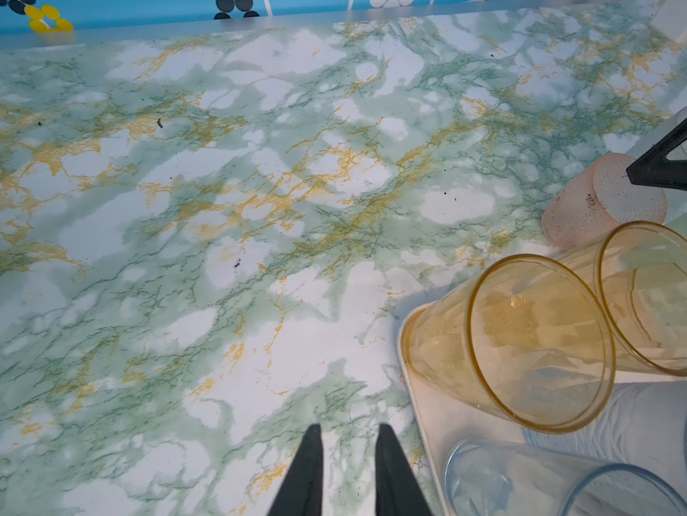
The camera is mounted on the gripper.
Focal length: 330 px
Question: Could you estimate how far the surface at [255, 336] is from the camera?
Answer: The surface at [255, 336] sits about 28.8 cm away.

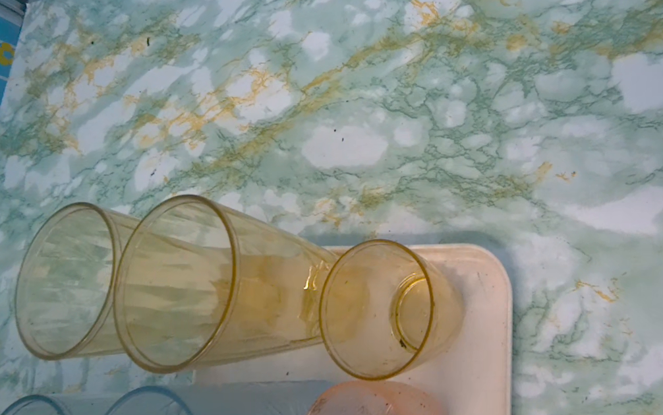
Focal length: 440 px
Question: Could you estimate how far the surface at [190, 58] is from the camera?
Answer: The surface at [190, 58] sits about 54.2 cm away.

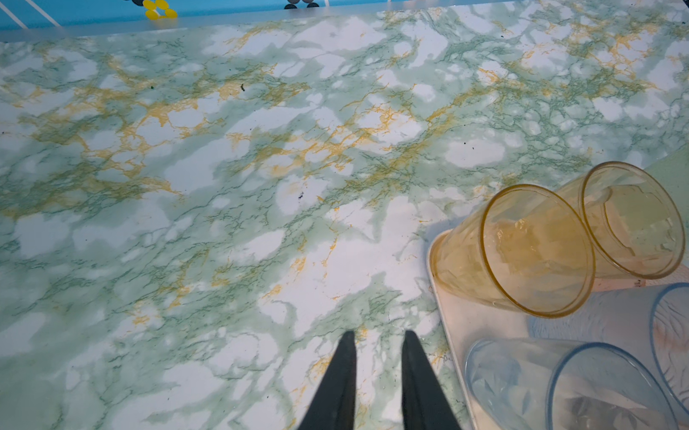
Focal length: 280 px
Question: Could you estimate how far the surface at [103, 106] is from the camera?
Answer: The surface at [103, 106] sits about 35.7 cm away.

